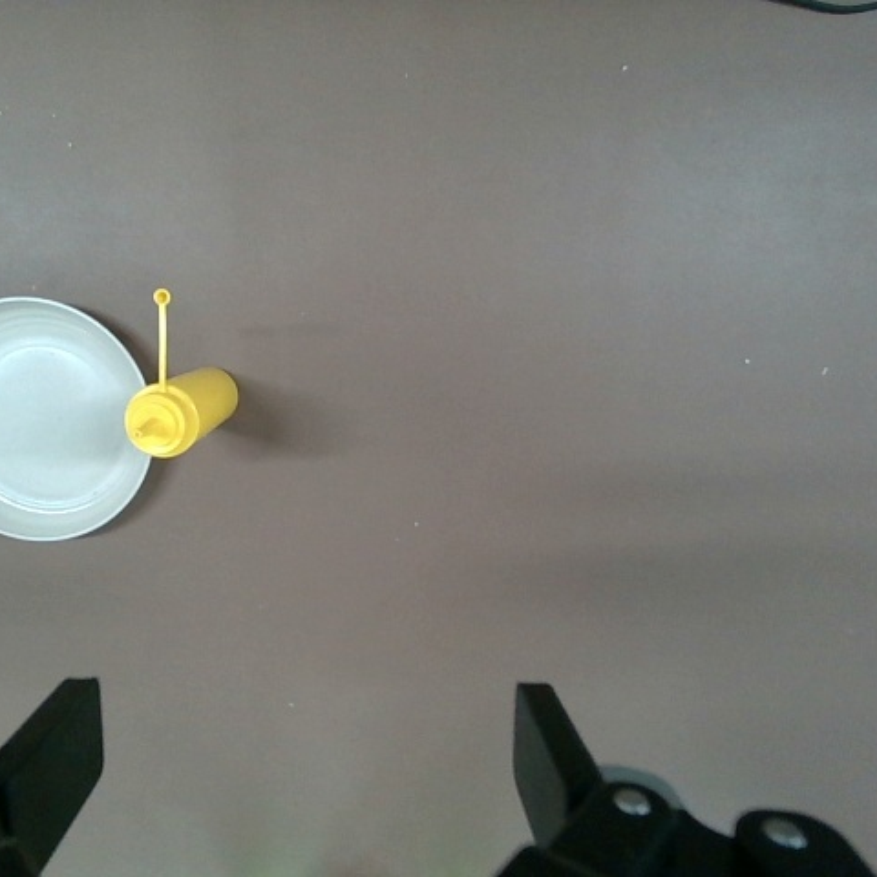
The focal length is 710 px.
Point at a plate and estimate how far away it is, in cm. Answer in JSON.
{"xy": [21, 388], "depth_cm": 57.9}
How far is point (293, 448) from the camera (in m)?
0.591
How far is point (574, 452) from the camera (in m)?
0.589
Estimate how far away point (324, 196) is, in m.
0.554
